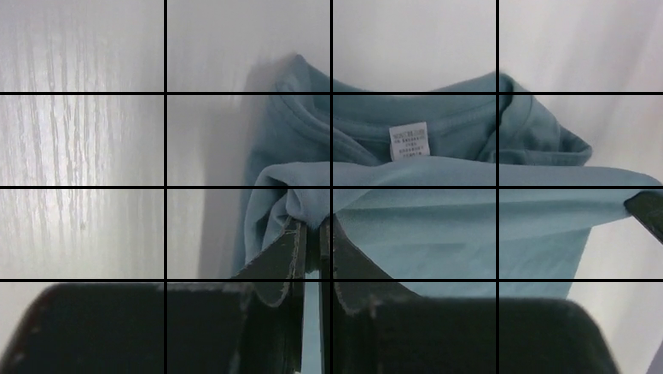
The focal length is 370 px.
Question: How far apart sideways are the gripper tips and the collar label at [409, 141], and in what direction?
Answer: right 5.8 centimeters

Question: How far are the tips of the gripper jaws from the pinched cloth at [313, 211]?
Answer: 1.8 centimeters

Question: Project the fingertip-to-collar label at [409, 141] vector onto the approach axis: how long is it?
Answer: 7.6 centimeters

